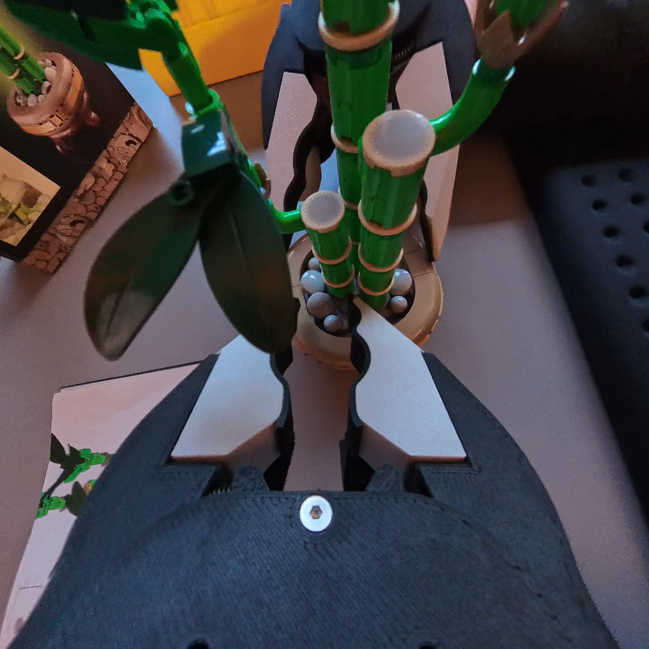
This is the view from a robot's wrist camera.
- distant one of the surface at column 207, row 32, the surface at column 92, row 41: The surface at column 207, row 32.
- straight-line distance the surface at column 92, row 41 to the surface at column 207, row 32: 32.0 centimetres.
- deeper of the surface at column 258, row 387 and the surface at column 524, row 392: The surface at column 524, row 392.
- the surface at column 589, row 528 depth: 15.8 centimetres.
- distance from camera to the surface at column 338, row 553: 4.5 centimetres.
